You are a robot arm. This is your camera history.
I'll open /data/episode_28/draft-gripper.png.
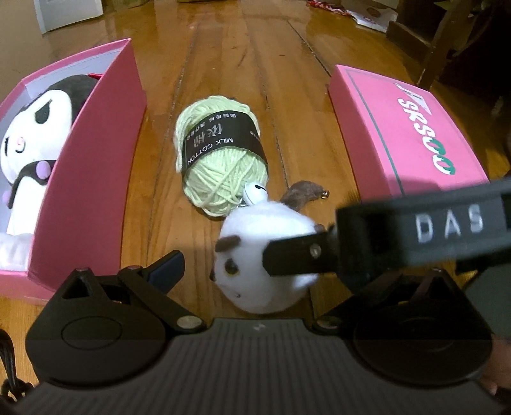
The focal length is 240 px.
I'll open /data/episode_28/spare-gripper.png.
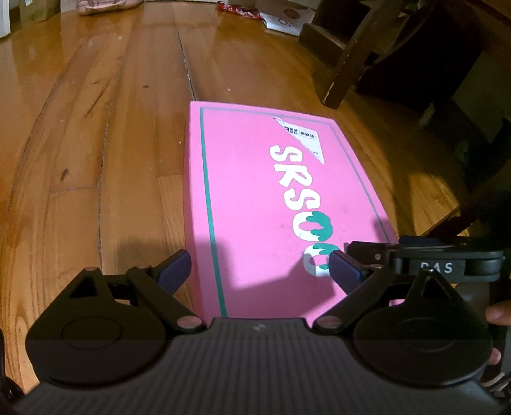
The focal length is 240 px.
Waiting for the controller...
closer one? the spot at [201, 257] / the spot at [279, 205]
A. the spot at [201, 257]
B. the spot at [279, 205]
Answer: A. the spot at [201, 257]
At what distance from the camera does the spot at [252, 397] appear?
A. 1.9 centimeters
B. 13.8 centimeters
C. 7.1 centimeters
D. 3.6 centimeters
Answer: D. 3.6 centimeters
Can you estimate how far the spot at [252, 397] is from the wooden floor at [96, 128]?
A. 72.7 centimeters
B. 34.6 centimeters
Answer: B. 34.6 centimeters
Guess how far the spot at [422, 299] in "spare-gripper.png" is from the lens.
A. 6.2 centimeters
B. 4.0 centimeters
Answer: A. 6.2 centimeters
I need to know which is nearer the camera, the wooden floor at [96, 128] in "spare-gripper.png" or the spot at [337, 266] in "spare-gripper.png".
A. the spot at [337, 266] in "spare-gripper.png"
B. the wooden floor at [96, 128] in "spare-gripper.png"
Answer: A. the spot at [337, 266] in "spare-gripper.png"
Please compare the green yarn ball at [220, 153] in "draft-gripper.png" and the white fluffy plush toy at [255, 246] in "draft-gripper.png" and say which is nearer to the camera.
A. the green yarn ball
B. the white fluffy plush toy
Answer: B. the white fluffy plush toy
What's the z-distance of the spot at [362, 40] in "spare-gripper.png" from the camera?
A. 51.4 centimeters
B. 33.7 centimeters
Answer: B. 33.7 centimeters
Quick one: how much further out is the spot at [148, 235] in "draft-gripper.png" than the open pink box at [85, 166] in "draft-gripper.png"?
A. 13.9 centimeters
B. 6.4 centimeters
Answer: B. 6.4 centimeters
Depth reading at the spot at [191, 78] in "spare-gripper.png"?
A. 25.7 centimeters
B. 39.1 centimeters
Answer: B. 39.1 centimeters
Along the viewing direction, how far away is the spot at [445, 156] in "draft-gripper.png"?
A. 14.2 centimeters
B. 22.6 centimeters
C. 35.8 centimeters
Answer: B. 22.6 centimeters
